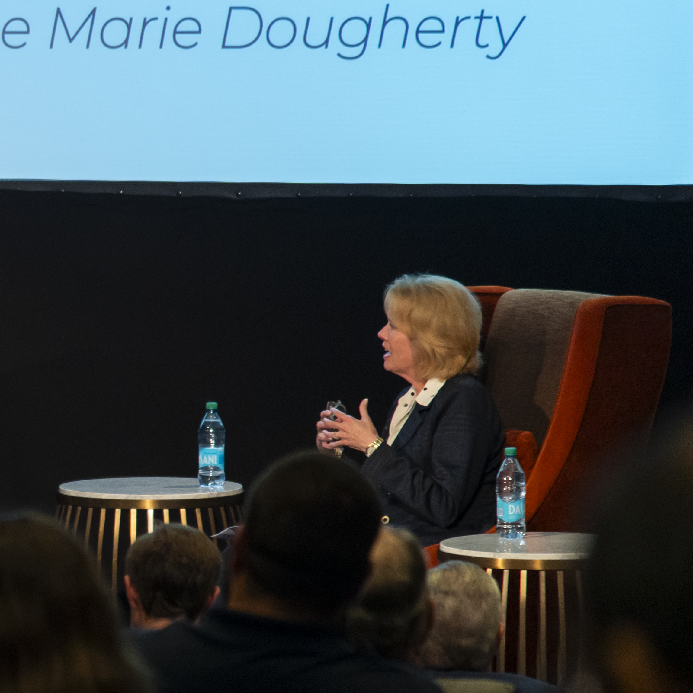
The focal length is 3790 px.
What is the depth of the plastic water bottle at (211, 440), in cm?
1062.5
